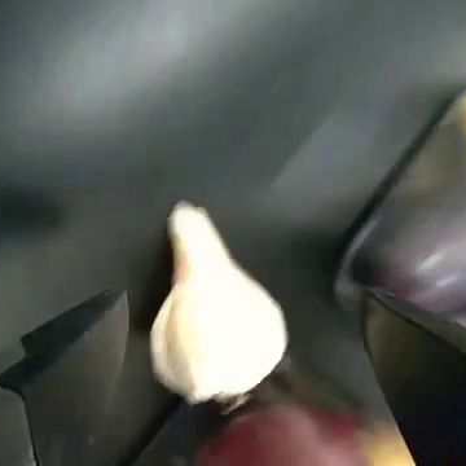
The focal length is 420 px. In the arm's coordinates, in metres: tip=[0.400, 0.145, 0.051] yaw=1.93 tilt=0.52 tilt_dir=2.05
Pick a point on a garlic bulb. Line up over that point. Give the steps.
Garlic bulb: pixel (218, 330)
Spot straight below the gripper: (177, 259)
Gap right in the picture ≈ 0.007 m
Gap up in the picture ≈ -0.023 m
Picture right, in the arm's axes = (cos(yaw), sin(yaw)) = (cos(1.93), sin(1.93)) = (-0.352, 0.936)
Picture up, in the arm's axes = (-sin(yaw), cos(yaw)) = (-0.936, -0.352)
Move = gap right × picture right + gap up × picture up = 0.007 × (-0.352, 0.936) + (-0.023) × (-0.936, -0.352) = (0.019, 0.015) m
Goal = tip + move = (0.400, 0.145) + (0.019, 0.015) = (0.419, 0.160) m
Distance to move = √(0.019² + 0.015²) = 0.024 m
Lined up to begin with (within 0.02 m)? 0.024 ≥ 0.02, so no
